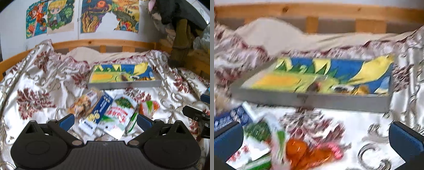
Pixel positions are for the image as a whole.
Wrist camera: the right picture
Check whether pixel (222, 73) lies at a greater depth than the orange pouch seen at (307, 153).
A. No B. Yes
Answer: B. Yes
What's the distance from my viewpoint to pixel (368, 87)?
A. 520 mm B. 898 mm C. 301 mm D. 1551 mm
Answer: A. 520 mm
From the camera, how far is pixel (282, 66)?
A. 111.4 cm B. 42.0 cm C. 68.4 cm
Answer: C. 68.4 cm
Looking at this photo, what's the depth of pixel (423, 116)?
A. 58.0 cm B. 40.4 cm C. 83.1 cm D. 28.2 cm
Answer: B. 40.4 cm
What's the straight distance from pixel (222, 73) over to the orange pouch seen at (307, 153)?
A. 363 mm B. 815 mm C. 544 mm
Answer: A. 363 mm
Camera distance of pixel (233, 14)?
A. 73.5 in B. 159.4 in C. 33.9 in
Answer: C. 33.9 in
